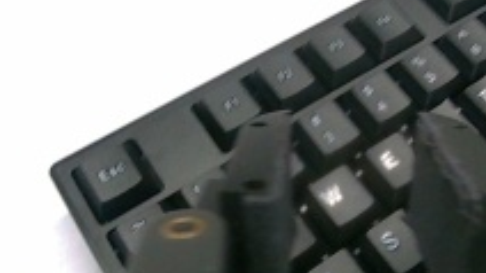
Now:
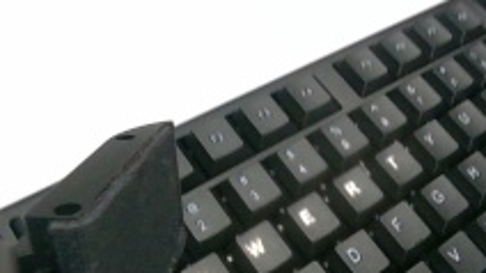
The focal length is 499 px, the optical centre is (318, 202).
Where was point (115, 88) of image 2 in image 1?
[175, 30]
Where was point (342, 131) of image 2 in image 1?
[426, 63]
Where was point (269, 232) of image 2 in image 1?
[347, 178]
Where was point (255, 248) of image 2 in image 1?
[332, 197]
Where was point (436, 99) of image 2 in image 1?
out of view
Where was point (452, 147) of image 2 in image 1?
out of view
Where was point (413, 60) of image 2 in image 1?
out of view
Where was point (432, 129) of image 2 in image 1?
out of view
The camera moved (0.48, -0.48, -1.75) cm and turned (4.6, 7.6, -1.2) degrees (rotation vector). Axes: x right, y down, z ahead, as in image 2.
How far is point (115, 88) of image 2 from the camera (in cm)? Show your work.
In image 1: (175, 30)
Lens distortion: small
Corrected for the turn = (175, 30) rotated by (-4.6, -7.6, 1.2) degrees = (108, 63)
Shift in y = 63 - 88 = -25 px
Pixels from centre = 63 - 202 = -139 px
Depth = (focal length * move down - pixels from centre * move ahead) / shift = (499 * (-0.48) - (-139) * (-1.75)) / (-25) = (-239.52 - 243.25) / (-25) = -482.77 / (-25) = 19.3 cm
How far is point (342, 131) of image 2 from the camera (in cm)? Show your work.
In image 1: (426, 63)
Lens distortion: small
Corrected for the turn = (426, 63) rotated by (-4.6, -7.6, 1.2) degrees = (359, 109)
Shift in y = 109 - 131 = -22 px
Pixels from centre = 109 - 202 = -93 px
Depth = (focal length * move down - pixels from centre * move ahead) / shift = (499 * (-0.48) - (-93) * (-1.75)) / (-22) = (-239.52 - 162.75) / (-22) = -402.27 / (-22) = 18.3 cm
